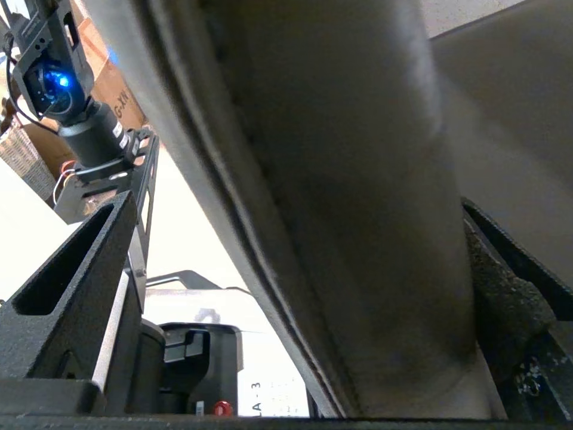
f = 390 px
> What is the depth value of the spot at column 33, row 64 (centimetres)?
Close to 46.3 cm.
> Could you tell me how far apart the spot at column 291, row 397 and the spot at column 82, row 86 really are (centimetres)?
~51.0 cm
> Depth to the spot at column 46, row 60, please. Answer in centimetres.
46.9 cm from the camera.
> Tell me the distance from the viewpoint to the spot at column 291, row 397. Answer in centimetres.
Roughly 51.5 cm from the viewpoint.
